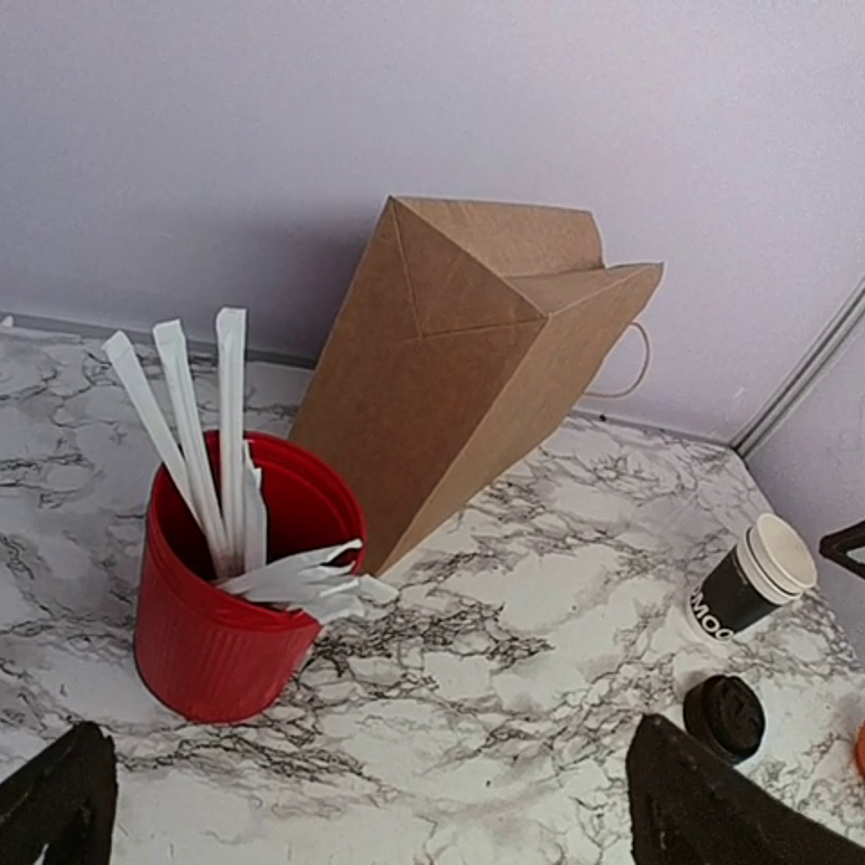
Calculate the tool-frame translation, excluding approach, that aligns the gripper with the paper bag at (x=483, y=314). In m, please. right: 0.062m, then up: 0.019m
What side-to-side motion aligns the claw with the red cup at (x=218, y=656) in m? left: 0.072m
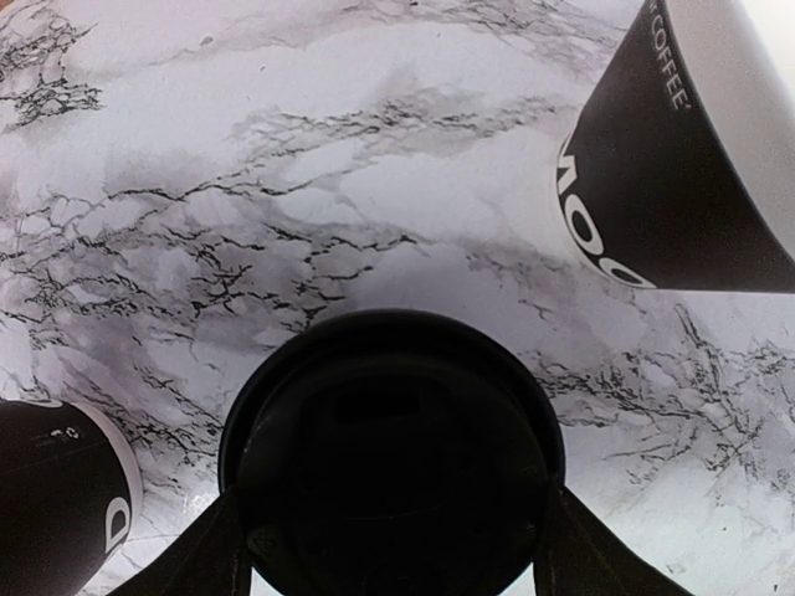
Calculate the tool-frame translation, excluding approach, that aligns the gripper with the black round lid at (x=393, y=446). In m, please. right: 0.000m, then up: 0.020m
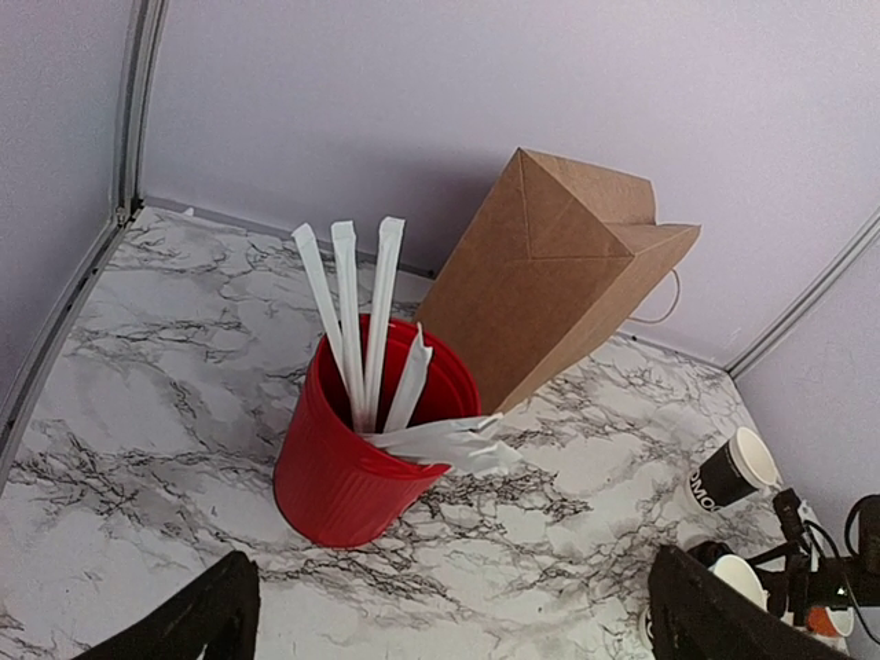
Calculate the tool-frame translation, excluding approach, that aligns the gripper with the paper bag at (x=564, y=250). In m, please. right: 0.080m, then up: 0.012m
